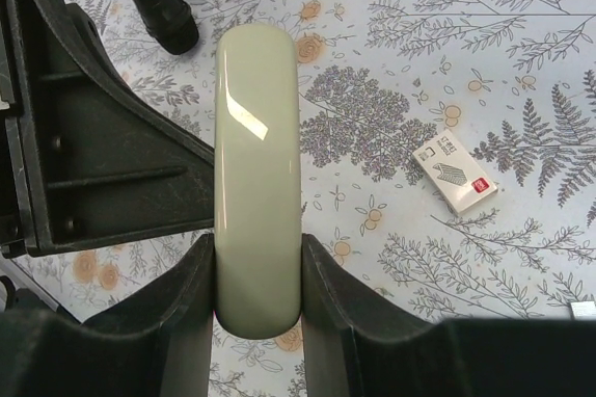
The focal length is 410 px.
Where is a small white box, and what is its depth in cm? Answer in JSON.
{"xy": [461, 180], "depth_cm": 27.6}
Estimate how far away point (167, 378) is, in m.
0.071
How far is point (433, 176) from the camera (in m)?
0.286
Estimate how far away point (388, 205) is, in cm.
31.2
